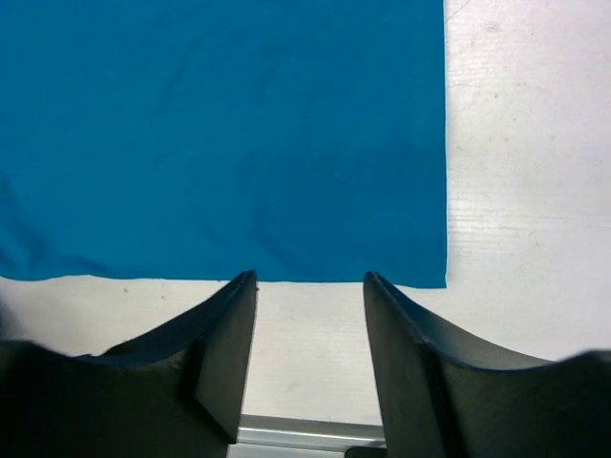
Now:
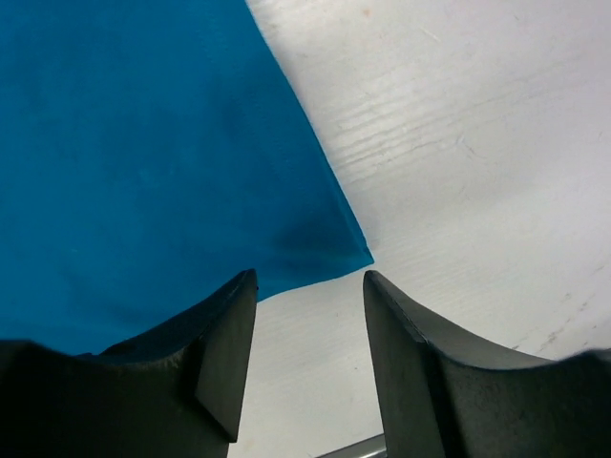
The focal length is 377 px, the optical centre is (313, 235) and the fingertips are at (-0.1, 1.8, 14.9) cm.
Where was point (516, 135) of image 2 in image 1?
[570, 246]
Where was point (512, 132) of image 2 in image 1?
[568, 243]
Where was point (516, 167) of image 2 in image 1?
[563, 267]
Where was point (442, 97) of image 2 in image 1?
[531, 204]
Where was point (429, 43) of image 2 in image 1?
[535, 170]
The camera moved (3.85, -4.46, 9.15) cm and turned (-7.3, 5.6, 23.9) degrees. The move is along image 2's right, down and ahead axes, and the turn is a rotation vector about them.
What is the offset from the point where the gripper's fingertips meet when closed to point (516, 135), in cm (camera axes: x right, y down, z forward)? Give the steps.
Match in image 1: (570, 246)
Lens distortion: small
Without the rotation = (570, 246) rotated by (7.3, -5.6, -23.9) degrees = (499, 106)
Parallax in y = 106 - 135 = -29 px
Pixels from centre = 106 - 235 = -129 px
Depth = (focal length * move down - pixels from centre * move ahead) / parallax = (377 * (-4.46) - (-129) * 9.15) / (-29) = (-1681.42 - (-1180.35)) / (-29) = -501.07 / (-29) = 17.3 cm
Right of the camera = (x - centre x) * depth / focal length = (516 - 313) * 17.3 / 377 = 9.3 cm
Down from the camera = (y - centre y) * depth / focal length = (135 - 235) * 17.3 / 377 = -4.6 cm
Offset = (right, down, depth) - fingertips = (9.3, -4.6, 17.3) - (-0.1, 1.8, 14.9) = (9.4, -6.4, 2.4) cm
Between the fingers? no
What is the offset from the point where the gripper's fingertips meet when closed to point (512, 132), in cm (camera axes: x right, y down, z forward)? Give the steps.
Match in image 1: (568, 243)
Lens distortion: small
Without the rotation = (568, 243) rotated by (7.3, -5.6, -23.9) degrees = (496, 104)
Parallax in y = 104 - 132 = -28 px
Pixels from centre = 104 - 235 = -131 px
Depth = (focal length * move down - pixels from centre * move ahead) / parallax = (377 * (-4.46) - (-131) * 9.15) / (-28) = (-1681.42 - (-1198.65)) / (-28) = -482.77 / (-28) = 17.2 cm
Right of the camera = (x - centre x) * depth / focal length = (512 - 313) * 17.2 / 377 = 9.1 cm
Down from the camera = (y - centre y) * depth / focal length = (132 - 235) * 17.2 / 377 = -4.7 cm
Offset = (right, down, depth) - fingertips = (9.1, -4.7, 17.2) - (-0.1, 1.8, 14.9) = (9.2, -6.5, 2.3) cm
Between the fingers? no
